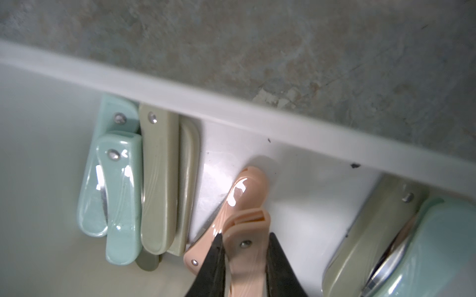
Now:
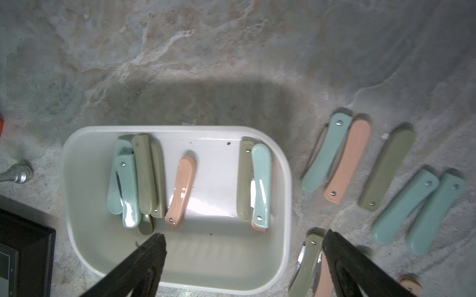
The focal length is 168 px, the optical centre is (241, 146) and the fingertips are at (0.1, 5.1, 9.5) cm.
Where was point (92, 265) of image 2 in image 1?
out of view
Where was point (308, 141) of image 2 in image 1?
out of view
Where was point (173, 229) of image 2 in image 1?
[192, 275]
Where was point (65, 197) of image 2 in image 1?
out of view
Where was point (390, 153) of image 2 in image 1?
out of view
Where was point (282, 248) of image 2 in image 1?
out of view
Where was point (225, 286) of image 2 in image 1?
out of view
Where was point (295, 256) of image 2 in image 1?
out of view
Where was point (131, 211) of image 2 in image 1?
[123, 240]
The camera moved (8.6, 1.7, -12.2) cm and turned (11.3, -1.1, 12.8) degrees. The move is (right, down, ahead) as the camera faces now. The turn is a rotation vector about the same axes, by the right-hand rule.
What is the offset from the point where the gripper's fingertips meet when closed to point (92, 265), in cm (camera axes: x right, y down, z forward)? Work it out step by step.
Match in image 1: out of view, so can't triangulate
Depth ≈ 19.1 cm
Right of the camera ≈ -17.0 cm
Down from the camera ≈ 12.7 cm
Offset = (right, down, depth) - fingertips = (-17.0, 12.7, 19.1) - (0.1, 5.1, 9.5) = (-17.1, 7.6, 9.6) cm
If I closed now, would that point be between the fingertips? no
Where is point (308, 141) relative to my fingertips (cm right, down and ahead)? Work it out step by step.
Match in image 1: out of view, so can't triangulate
Depth ≈ 20.7 cm
Right of the camera = (x - centre x) · depth / focal length = (308 - 241) · 20.7 / 168 = 8.3 cm
Down from the camera = (y - centre y) · depth / focal length = (141 - 146) · 20.7 / 168 = -0.6 cm
Offset = (right, down, depth) - fingertips = (8.3, -0.6, 20.7) - (0.1, 5.1, 9.5) = (8.2, -5.7, 11.2) cm
If I closed now, would that point be between the fingertips? no
